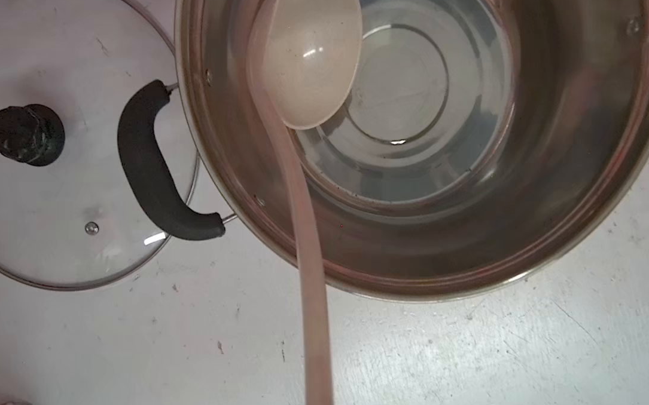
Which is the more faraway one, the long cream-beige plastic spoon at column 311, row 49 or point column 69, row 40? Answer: point column 69, row 40
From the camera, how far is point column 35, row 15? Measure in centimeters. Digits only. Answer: 33.6
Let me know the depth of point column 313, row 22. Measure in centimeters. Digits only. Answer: 23.8
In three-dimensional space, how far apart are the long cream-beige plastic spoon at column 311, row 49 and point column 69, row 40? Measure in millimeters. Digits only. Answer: 226
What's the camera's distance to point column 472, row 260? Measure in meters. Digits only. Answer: 0.244
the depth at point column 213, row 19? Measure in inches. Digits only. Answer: 9.2
